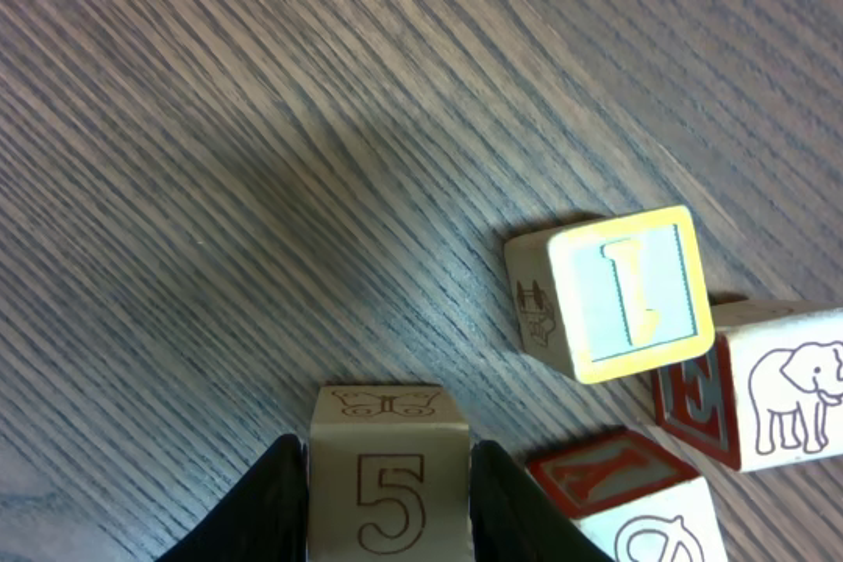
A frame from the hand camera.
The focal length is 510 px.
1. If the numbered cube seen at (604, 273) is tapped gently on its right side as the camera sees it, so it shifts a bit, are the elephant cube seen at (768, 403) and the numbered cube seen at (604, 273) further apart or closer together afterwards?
further apart
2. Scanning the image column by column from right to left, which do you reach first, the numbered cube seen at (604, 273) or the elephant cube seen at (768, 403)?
the elephant cube
